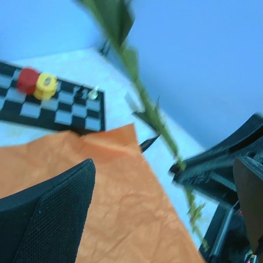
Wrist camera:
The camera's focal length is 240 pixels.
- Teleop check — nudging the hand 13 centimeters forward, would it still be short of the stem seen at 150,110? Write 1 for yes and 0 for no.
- 0
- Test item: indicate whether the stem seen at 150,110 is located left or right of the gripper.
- left
